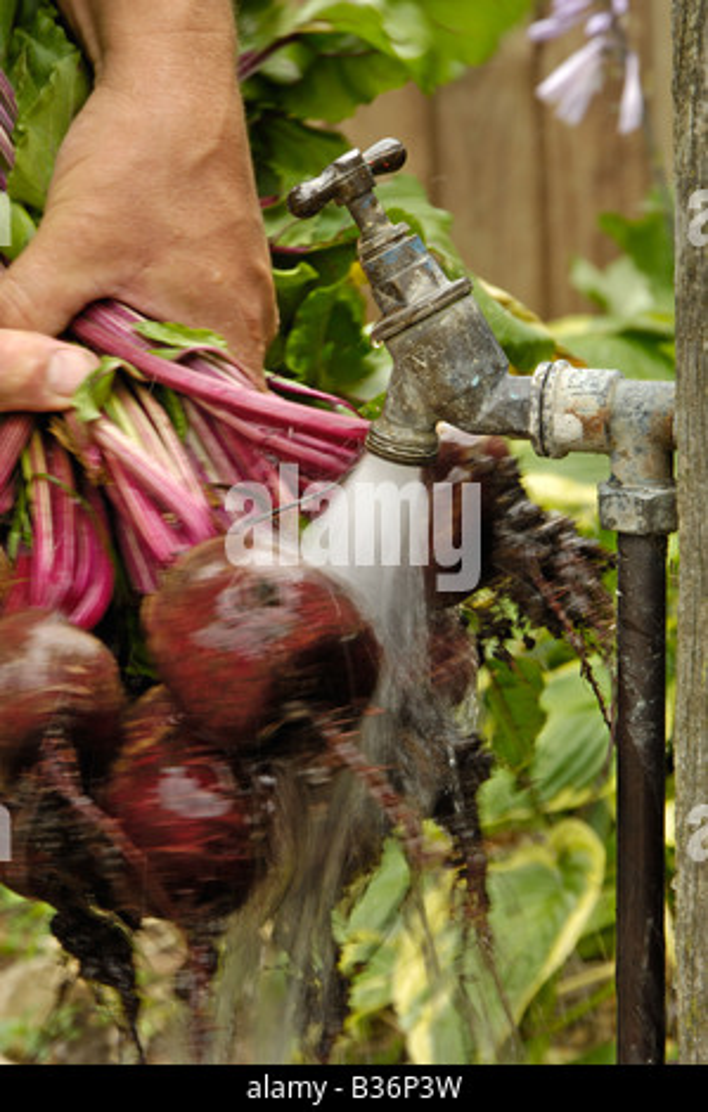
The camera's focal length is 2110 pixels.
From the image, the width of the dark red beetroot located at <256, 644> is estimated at 0.083 m.
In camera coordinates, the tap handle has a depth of 0.773 m.
